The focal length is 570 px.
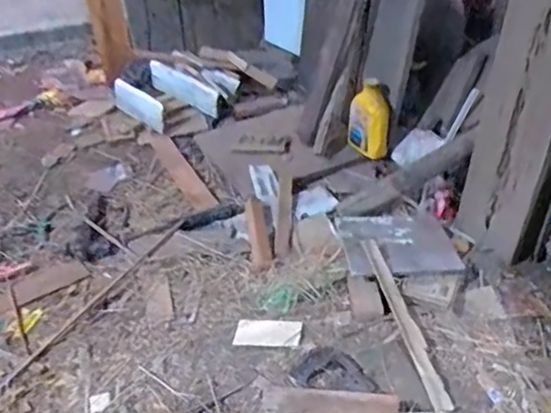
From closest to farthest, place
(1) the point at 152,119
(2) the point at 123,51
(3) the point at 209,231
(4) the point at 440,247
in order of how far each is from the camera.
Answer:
(4) the point at 440,247
(3) the point at 209,231
(1) the point at 152,119
(2) the point at 123,51

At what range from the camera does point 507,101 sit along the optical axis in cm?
108.1

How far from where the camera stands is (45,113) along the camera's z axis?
5.733 ft

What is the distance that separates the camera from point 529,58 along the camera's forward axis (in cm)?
102.2

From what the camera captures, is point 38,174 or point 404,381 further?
point 38,174

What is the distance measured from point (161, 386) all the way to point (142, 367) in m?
0.057

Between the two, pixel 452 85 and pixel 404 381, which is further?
pixel 452 85

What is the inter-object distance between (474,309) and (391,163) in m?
0.520

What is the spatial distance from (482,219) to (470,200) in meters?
0.052

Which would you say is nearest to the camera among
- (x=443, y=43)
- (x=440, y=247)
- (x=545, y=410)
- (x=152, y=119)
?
(x=545, y=410)

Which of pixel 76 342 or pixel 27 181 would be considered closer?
pixel 76 342

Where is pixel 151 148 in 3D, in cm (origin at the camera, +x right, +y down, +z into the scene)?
(-34.0, -15.8, 163.1)

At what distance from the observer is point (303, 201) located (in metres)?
1.350

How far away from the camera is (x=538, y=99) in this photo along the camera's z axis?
1025 millimetres

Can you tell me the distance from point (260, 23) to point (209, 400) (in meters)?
1.554

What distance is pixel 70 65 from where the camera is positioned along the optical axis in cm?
209.4

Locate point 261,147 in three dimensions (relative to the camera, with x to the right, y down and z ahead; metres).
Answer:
(-0.034, -0.153, 1.516)

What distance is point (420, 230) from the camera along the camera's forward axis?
1.227 m

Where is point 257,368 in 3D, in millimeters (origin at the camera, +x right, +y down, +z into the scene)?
(-31, 283, 984)

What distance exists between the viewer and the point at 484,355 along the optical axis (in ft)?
3.178

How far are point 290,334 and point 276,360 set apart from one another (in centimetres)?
6.4

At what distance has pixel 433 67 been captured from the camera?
1.471 meters

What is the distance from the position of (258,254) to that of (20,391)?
1.643 ft
